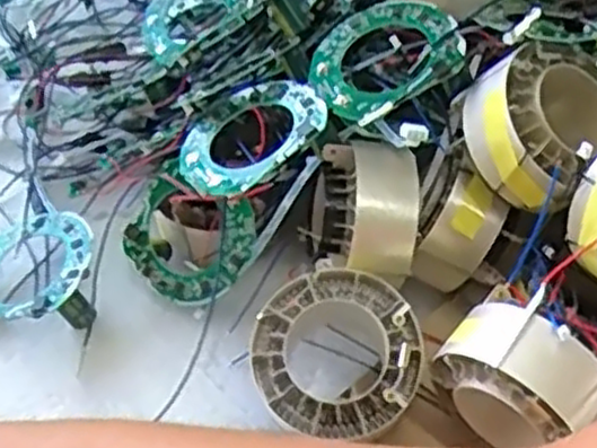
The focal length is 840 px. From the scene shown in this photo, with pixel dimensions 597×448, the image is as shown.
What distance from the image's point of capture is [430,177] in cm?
36.7

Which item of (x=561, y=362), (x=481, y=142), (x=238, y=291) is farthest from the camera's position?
(x=238, y=291)

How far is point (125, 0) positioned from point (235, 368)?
298mm

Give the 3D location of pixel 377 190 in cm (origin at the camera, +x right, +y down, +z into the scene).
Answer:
(3.2, -1.4, 33.9)

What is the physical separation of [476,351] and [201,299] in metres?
0.136

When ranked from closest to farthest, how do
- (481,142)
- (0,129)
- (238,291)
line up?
1. (481,142)
2. (238,291)
3. (0,129)

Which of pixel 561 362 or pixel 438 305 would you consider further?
pixel 438 305

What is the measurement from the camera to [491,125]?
1.069 ft

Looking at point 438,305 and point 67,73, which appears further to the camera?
point 67,73

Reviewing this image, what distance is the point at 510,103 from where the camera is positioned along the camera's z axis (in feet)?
1.060

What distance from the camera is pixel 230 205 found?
36.9 centimetres

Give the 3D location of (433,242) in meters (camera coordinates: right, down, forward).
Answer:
(0.057, 0.008, 0.353)

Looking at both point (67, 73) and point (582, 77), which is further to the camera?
point (67, 73)

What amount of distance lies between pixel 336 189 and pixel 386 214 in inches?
1.04

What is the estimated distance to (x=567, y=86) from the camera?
0.338 m

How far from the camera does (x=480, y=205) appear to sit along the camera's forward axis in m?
0.353

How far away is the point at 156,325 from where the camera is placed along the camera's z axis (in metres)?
0.385

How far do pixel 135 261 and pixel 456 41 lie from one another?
17.6 centimetres

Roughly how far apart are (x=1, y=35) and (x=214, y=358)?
271 millimetres

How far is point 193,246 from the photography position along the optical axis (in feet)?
1.308

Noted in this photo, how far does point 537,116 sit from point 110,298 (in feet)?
0.691

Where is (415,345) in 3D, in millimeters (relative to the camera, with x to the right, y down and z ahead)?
(45, 47, 323)

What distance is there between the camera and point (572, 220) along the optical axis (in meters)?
0.320
